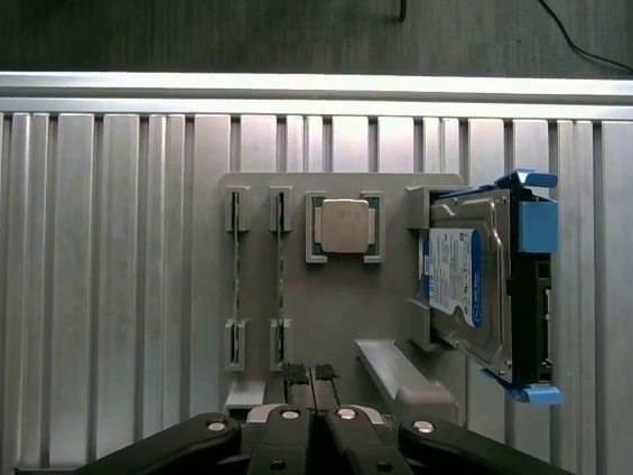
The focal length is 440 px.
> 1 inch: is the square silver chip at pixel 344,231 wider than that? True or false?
True.
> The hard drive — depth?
It's roughly 9.8 inches from the lens.
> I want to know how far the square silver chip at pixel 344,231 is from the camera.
Maybe 14.1 inches.
